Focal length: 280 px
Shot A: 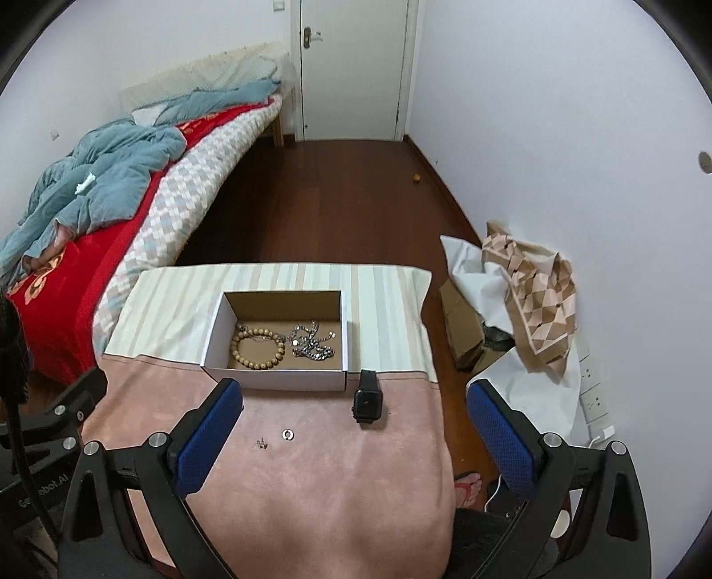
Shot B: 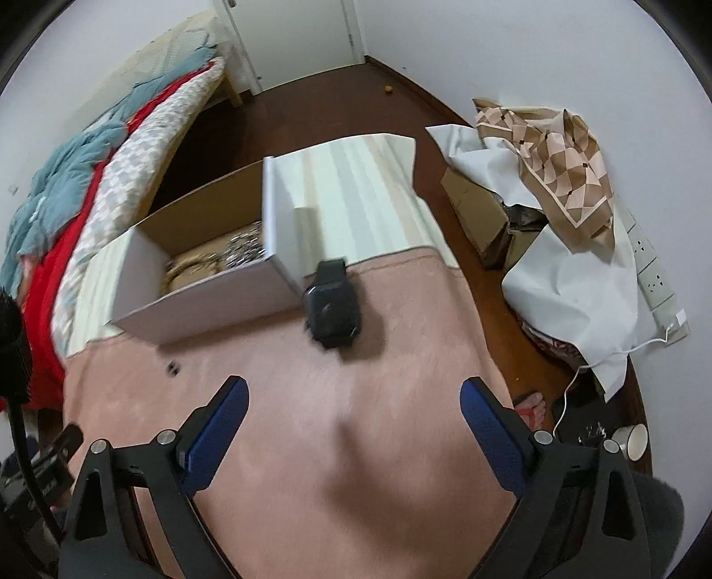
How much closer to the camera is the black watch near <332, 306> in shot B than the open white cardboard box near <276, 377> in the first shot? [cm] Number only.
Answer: 14.5
